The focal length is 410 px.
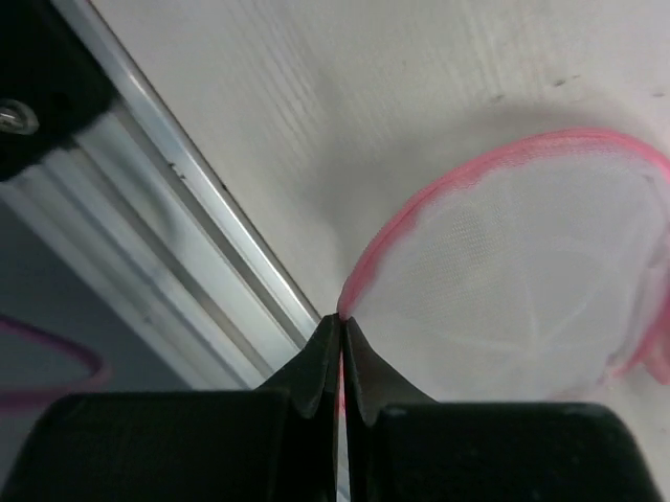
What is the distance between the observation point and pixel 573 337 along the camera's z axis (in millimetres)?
202

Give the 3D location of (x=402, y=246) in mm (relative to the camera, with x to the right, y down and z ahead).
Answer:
(26, -5, 179)

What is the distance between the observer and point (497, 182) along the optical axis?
16.4 centimetres

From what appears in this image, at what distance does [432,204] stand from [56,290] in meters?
0.190

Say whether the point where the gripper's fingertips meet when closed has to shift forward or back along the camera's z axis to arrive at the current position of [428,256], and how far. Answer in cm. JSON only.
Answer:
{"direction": "forward", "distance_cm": 3.1}

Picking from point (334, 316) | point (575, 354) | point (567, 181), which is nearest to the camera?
point (334, 316)

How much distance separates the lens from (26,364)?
0.236 m

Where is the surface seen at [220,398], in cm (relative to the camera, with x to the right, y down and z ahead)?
(-1.0, 1.2, 3.4)

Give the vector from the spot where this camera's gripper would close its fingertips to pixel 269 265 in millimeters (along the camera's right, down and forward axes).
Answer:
(-33, -14, 42)

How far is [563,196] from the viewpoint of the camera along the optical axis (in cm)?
16.6

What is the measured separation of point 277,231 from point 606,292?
0.153 m

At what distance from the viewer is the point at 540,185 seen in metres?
0.164

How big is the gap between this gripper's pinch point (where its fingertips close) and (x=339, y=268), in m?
0.045

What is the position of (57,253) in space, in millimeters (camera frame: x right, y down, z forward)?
(-136, -2, 194)

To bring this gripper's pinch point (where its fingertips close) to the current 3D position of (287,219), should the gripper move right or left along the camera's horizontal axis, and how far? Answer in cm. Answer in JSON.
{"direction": "left", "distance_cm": 2.3}

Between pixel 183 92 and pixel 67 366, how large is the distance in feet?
0.583

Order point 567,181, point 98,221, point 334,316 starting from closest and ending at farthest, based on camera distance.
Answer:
point 334,316 < point 567,181 < point 98,221

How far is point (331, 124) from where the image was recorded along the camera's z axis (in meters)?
0.159

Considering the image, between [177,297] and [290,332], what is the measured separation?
5.9 cm

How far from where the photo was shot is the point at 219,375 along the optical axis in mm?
230

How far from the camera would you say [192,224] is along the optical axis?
7.18 inches

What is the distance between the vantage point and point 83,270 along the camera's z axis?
0.198m

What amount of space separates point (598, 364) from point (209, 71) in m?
0.228

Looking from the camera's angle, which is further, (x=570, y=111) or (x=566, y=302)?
(x=566, y=302)

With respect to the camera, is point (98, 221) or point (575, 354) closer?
point (98, 221)

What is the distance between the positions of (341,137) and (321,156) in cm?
1.1
